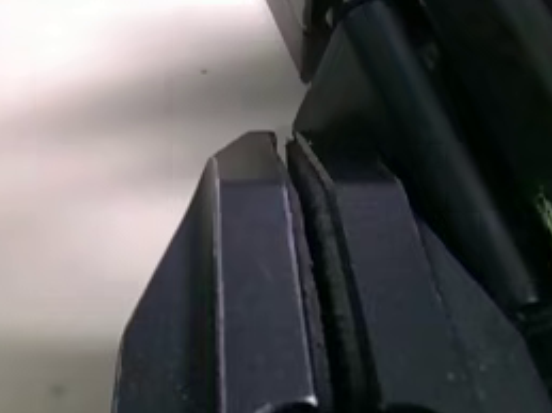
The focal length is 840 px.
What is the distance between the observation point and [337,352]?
6.9 centimetres

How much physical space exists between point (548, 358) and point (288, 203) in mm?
26

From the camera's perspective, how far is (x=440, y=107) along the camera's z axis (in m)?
0.084

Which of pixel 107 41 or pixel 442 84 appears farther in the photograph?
pixel 107 41

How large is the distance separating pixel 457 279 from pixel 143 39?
6.4 cm

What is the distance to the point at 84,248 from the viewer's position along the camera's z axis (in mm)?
111

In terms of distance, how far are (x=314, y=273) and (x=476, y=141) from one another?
22 millimetres

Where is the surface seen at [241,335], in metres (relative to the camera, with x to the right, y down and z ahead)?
(-0.003, 0.010, 0.065)

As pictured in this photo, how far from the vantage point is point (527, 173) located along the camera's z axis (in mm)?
82

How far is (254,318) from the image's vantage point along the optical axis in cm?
6.7

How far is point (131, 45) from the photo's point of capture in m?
0.120

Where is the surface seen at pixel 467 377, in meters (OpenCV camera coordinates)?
(0.014, 0.012, 0.066)

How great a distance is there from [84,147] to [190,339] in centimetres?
5.5

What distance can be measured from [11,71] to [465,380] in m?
0.082

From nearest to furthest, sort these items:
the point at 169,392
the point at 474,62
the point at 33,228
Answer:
the point at 169,392 < the point at 474,62 < the point at 33,228

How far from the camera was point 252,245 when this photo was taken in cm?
7.3

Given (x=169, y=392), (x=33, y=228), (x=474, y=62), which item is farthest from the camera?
(x=33, y=228)

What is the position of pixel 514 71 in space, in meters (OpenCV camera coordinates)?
(0.023, -0.013, 0.082)

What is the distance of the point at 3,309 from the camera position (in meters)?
0.109

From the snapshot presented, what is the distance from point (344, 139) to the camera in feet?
0.312

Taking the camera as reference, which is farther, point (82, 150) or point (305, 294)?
point (82, 150)

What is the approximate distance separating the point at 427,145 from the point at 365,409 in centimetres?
2.9

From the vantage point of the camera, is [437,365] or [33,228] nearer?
[437,365]
